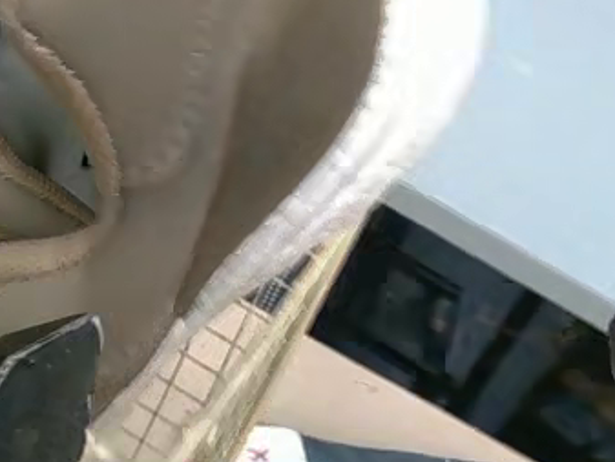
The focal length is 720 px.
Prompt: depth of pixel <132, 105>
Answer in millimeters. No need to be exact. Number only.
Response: 100

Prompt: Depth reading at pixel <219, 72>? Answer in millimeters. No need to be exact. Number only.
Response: 98

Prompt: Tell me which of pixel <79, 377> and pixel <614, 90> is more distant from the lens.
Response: pixel <614, 90>

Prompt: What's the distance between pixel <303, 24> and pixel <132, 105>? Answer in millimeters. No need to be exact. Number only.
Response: 26

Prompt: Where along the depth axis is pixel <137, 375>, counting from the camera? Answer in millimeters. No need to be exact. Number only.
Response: 124

